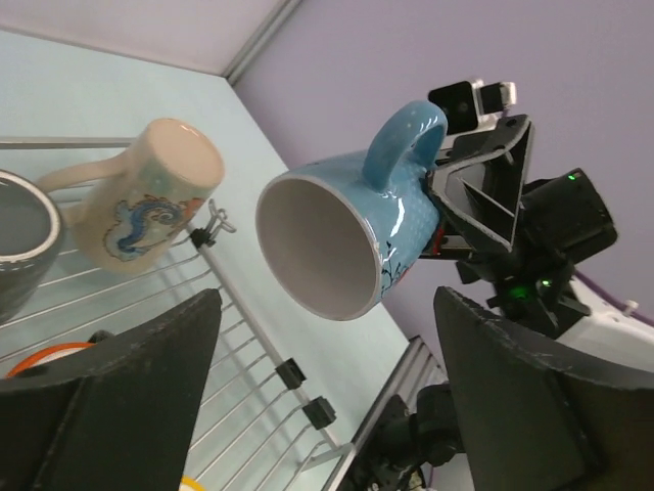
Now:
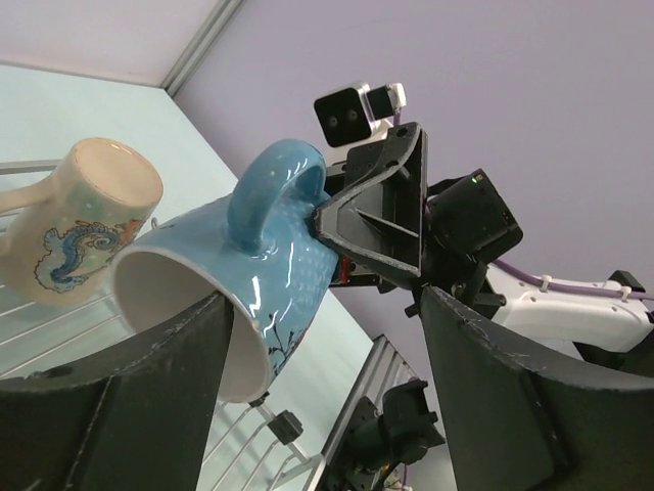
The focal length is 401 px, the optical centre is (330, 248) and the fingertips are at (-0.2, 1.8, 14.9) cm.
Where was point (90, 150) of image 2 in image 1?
[162, 130]
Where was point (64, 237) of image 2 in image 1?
[133, 210]
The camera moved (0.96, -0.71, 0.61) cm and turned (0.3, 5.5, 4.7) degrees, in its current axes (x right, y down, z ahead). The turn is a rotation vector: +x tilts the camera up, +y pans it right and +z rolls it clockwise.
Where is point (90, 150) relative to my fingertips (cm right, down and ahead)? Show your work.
Match in image 1: (162, 130)
Lens distortion: small, but the point shifts too little to triangulate reliably
Depth by eye ≈ 31.0 cm
Right of the camera ≈ -18.8 cm
Down from the camera ≈ -7.6 cm
From the fingertips = (right, down, depth) - fingertips = (-18.8, -7.6, 31.0) - (-0.2, 1.8, 14.9) = (-18.6, -9.4, 16.1) cm
Between the fingers? no
